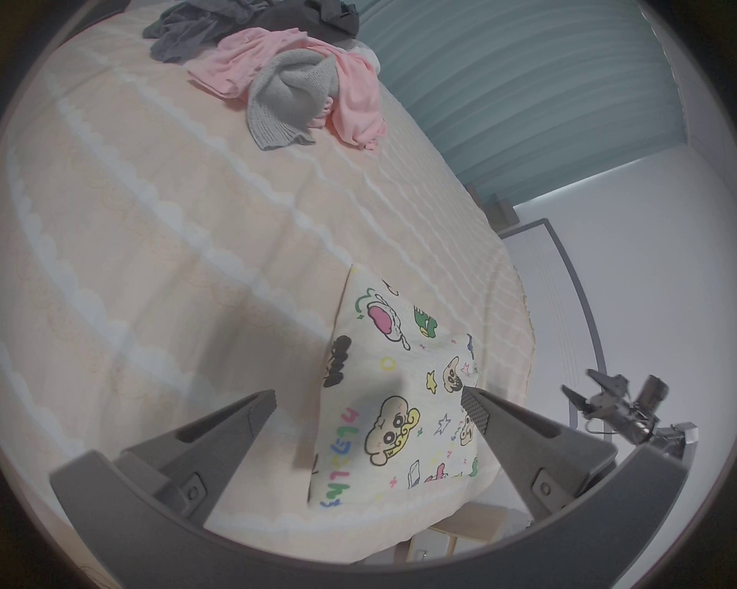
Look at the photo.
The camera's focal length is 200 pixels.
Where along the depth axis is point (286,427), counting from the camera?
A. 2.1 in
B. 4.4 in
B. 4.4 in
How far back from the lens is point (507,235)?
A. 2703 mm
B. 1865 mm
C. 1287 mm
C. 1287 mm
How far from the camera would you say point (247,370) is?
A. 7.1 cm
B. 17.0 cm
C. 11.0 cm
C. 11.0 cm
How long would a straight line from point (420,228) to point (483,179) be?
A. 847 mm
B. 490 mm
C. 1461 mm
C. 1461 mm
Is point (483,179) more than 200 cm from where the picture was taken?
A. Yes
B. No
B. No
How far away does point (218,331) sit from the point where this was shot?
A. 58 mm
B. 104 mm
B. 104 mm
